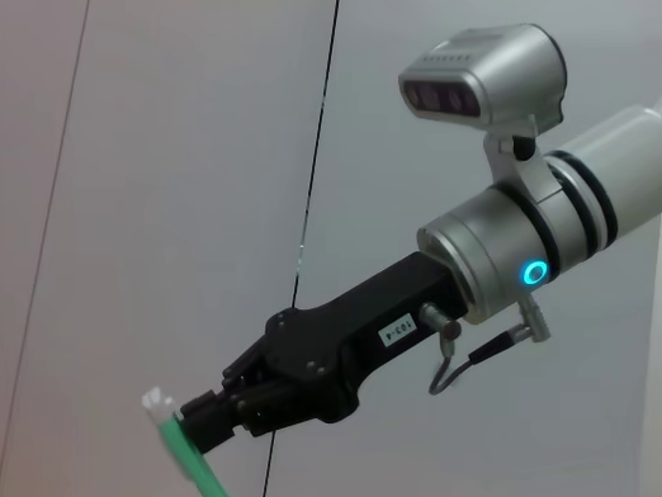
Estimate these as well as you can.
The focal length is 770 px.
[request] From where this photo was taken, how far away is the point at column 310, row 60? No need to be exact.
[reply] roughly 934 millimetres
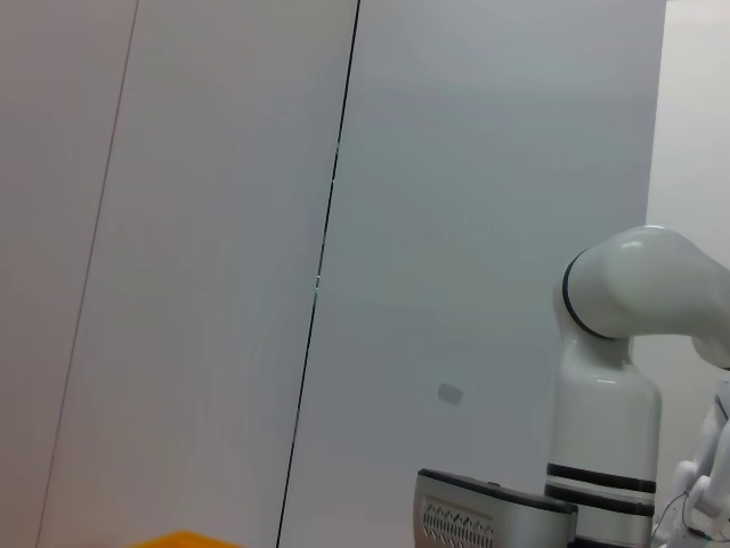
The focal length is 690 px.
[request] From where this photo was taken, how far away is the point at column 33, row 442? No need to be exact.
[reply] roughly 531 millimetres
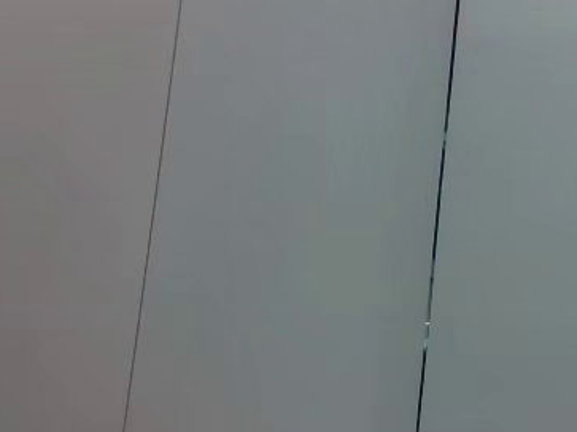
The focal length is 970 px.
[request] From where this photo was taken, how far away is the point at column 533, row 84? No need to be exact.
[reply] roughly 980 millimetres
